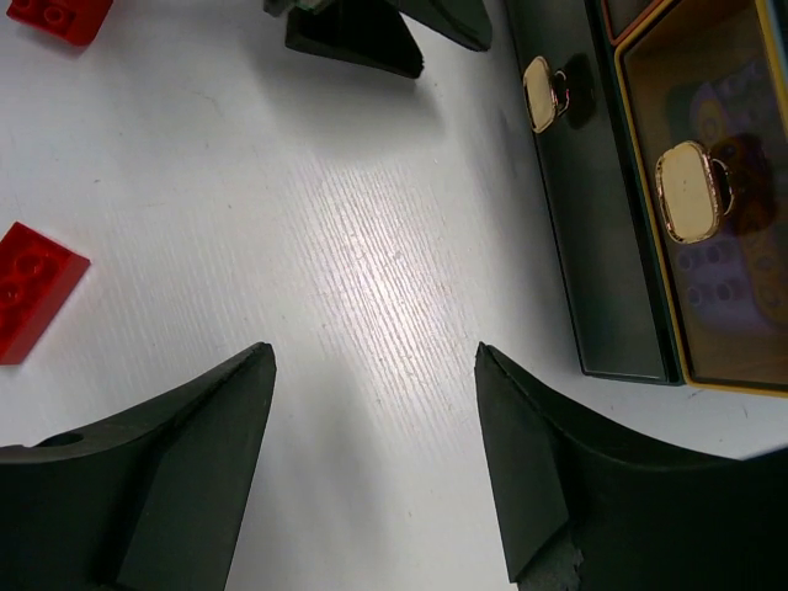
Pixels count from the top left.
* **the drawer knob at (696, 196) depth estimate:** 180 millimetres
* **the drawer knob at (696, 196) length:** 38 millimetres
